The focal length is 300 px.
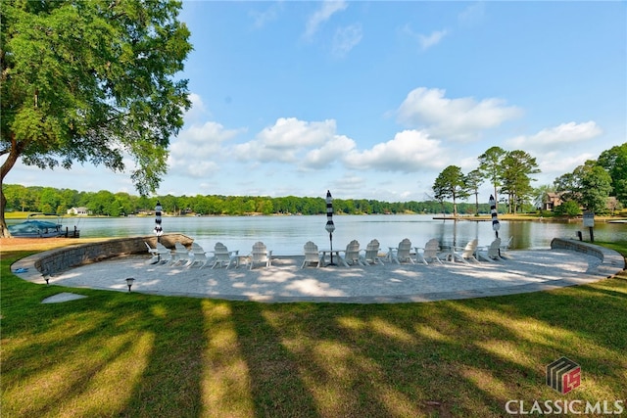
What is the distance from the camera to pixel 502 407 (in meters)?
2.69

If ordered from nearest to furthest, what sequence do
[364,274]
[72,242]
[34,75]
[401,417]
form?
1. [401,417]
2. [364,274]
3. [34,75]
4. [72,242]

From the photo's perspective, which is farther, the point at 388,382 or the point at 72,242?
the point at 72,242

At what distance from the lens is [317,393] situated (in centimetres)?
290

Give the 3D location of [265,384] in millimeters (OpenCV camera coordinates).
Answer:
(-495, 1790, 3053)

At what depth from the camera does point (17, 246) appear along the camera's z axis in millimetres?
13852

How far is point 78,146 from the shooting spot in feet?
59.9

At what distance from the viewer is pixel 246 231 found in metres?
38.7

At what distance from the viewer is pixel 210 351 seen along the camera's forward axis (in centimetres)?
374

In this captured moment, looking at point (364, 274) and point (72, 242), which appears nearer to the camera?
point (364, 274)

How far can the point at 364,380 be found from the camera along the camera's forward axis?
122 inches

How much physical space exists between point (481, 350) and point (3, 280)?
10.5 m

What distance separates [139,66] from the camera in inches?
677

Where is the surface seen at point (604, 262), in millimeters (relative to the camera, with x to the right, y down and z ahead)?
(8321, 1538, 8539)

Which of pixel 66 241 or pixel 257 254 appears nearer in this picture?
pixel 257 254

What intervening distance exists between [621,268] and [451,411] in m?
8.43

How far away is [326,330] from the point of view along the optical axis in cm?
432

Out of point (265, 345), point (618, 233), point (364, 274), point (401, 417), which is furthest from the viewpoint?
point (618, 233)

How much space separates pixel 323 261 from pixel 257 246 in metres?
2.55

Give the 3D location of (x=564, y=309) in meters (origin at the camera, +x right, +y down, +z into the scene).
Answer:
(4.12, 1.65, 4.90)

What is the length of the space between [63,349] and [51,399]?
4.00 ft

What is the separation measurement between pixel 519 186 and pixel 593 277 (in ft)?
224

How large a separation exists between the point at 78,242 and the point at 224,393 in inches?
632
